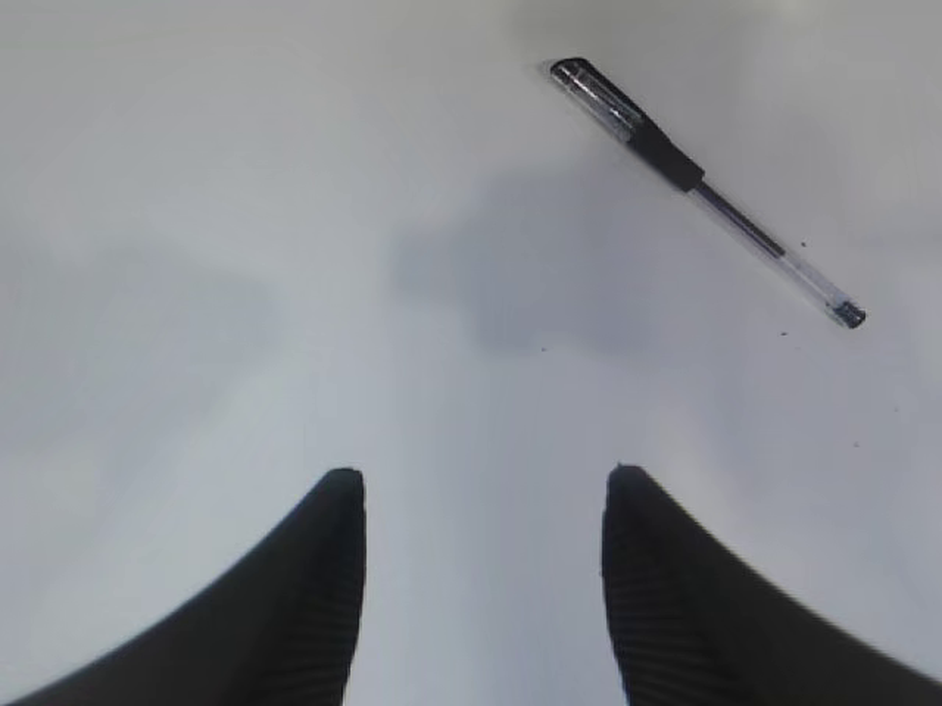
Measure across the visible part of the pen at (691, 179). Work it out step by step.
Real size ~ 15.2 cm
Opposite edges: (560, 61), (854, 327)
Size in pixels = sqrt((854 - 560)**2 + (327 - 61)**2) = 396 px
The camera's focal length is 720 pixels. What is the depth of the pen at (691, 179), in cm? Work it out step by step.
Distance from the camera = focal length * real size / size in pixels = 720 * 15.2 / 396 = 27.6 cm
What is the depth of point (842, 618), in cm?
27.6
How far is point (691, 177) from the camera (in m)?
0.270
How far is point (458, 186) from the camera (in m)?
0.264
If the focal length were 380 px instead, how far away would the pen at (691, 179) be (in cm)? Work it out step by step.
Distance from the camera = focal length * real size / size in pixels = 380 * 15.2 / 396 = 14.6 cm
